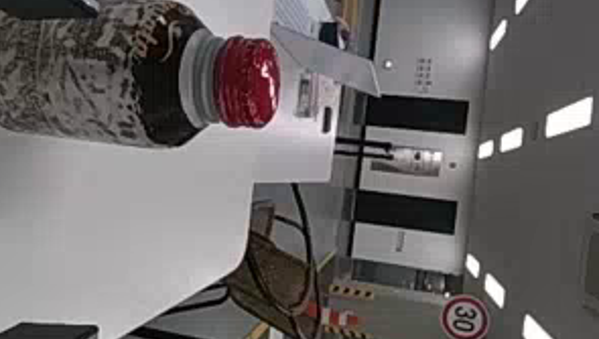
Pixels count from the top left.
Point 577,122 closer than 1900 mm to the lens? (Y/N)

N

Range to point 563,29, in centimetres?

465 cm

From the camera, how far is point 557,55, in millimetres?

4738 mm

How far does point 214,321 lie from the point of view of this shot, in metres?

2.87 m

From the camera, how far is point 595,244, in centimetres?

349 cm

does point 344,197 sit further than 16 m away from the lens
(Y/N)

N

